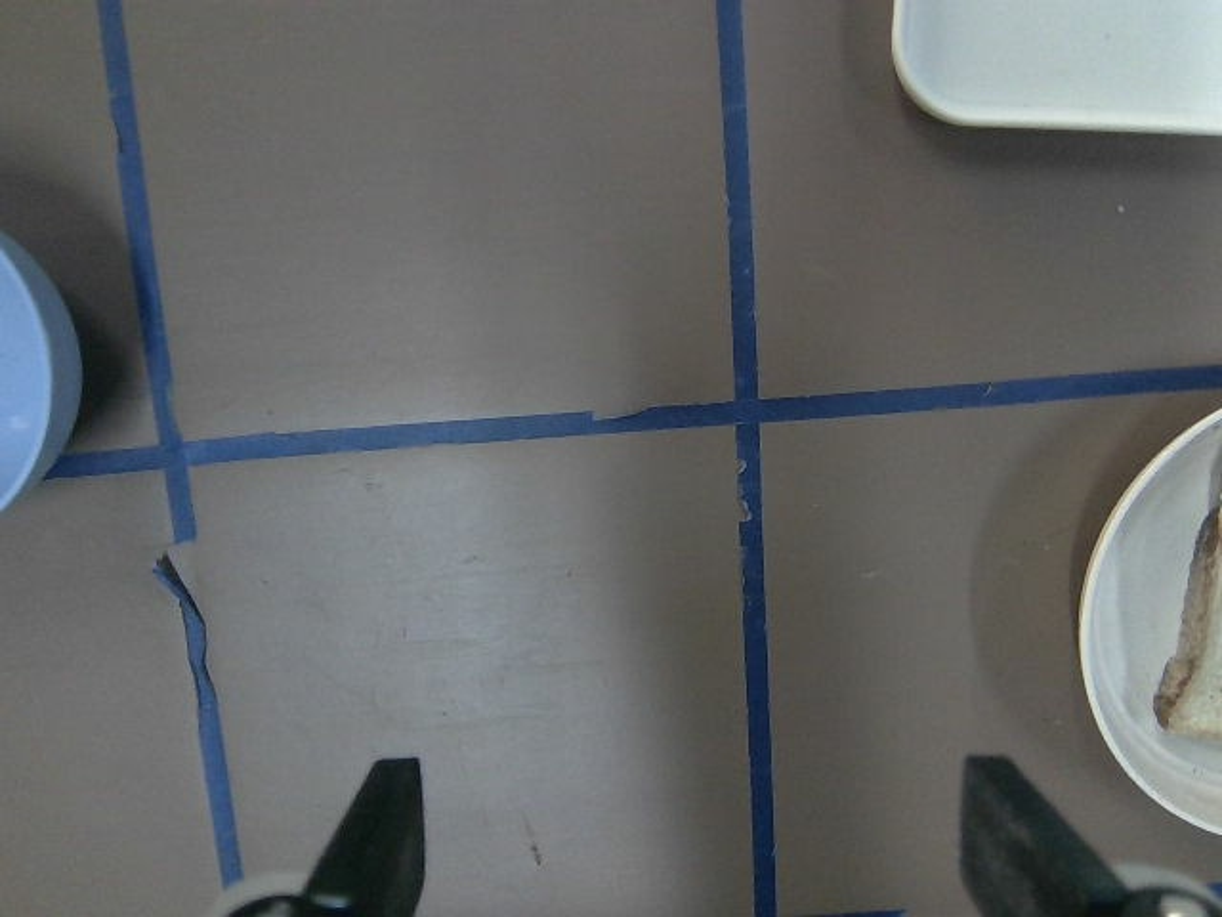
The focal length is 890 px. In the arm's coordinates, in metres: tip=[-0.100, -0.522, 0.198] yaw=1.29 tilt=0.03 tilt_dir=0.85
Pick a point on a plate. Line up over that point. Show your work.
Plate: at (1142, 553)
Where the gripper would land: (633, 532)
Offset right in the picture ≈ 0.214 m
Offset up in the picture ≈ -0.012 m
Picture right, in the arm's axes = (cos(yaw), sin(yaw)) = (cos(1.29), sin(1.29)) = (0.277, 0.961)
Picture up, in the arm's axes = (-sin(yaw), cos(yaw)) = (-0.961, 0.277)
Move = offset right · picture right + offset up · picture up = 0.214 · (0.277, 0.961) + (-0.012) · (-0.961, 0.277) = (0.071, 0.202) m
New position = tip + move = (-0.100, -0.522) + (0.071, 0.202) = (-0.029, -0.320) m
Distance to move = √(0.071² + 0.202²) = 0.214 m
Lined up before the move (within 0.02 m)? 0.214 ≥ 0.02, so no
